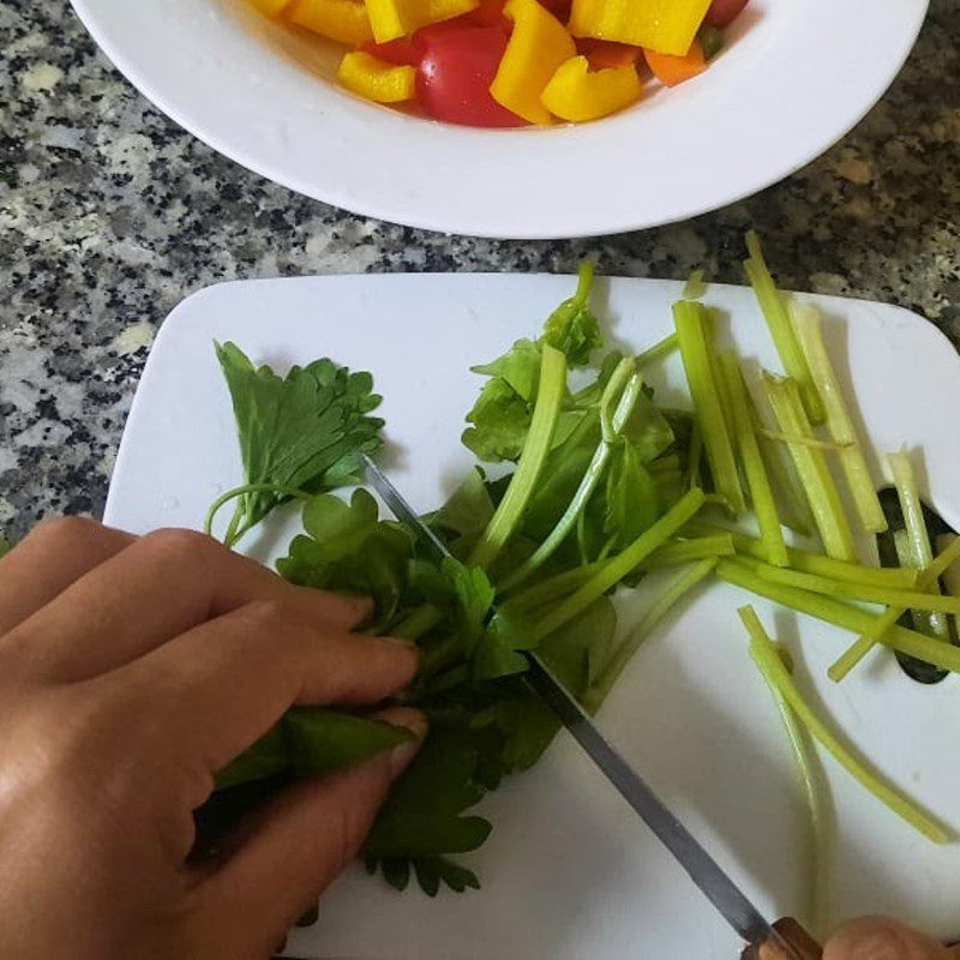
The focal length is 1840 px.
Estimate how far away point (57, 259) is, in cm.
53.7
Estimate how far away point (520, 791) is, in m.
0.451
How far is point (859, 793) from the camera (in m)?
0.453
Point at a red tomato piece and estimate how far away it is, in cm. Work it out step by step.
Pixel: (463, 77)
Edge pixels: (448, 29), (479, 126)
Size in pixels = √((479 − 448)² + (126 − 29)²) = 102 px
Actual size ≈ 2.8 cm
Distance from the camera = focal length × actual size / size in pixels = 1840 × 2.8 / 102 = 50.5 cm
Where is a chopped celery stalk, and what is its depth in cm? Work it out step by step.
Pixel: (808, 783)
Edge pixels: (750, 607), (822, 931)
Size in pixels = √((822 − 750)² + (931 − 607)²) = 332 px
Actual size ≈ 8.1 cm
Distance from the camera = focal length × actual size / size in pixels = 1840 × 8.1 / 332 = 44.9 cm
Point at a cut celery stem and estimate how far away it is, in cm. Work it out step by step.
Pixel: (834, 743)
Edge pixels: (741, 613), (933, 841)
Size in pixels = √((933 − 741)² + (841 − 613)²) = 298 px
Actual size ≈ 7.4 cm
Distance from the camera = focal length × actual size / size in pixels = 1840 × 7.4 / 298 = 45.7 cm
